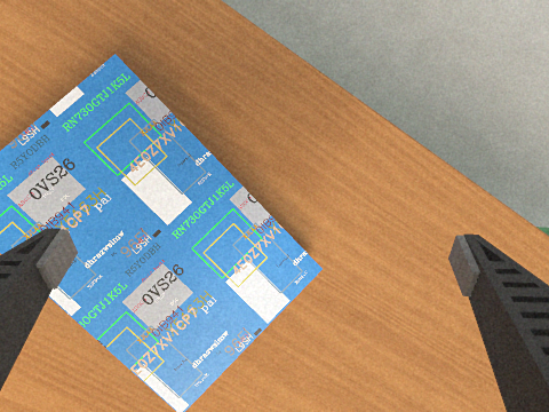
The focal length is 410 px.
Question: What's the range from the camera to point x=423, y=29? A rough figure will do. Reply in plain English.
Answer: From the viewpoint of this photo, point x=423, y=29 is 734 mm away.

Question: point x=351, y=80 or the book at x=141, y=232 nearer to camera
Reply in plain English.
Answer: In this photo, of point x=351, y=80 and the book at x=141, y=232, the one closer to the camera is the book at x=141, y=232.

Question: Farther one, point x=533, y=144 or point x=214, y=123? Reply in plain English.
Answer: Looking at point x=533, y=144 and point x=214, y=123, the one further back is point x=533, y=144.

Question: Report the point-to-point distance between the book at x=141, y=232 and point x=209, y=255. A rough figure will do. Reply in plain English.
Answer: From the book at x=141, y=232 to point x=209, y=255 it is 44 mm.

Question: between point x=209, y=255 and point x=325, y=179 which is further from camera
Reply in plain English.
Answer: Of point x=209, y=255 and point x=325, y=179, the one with the larger depth is point x=325, y=179.

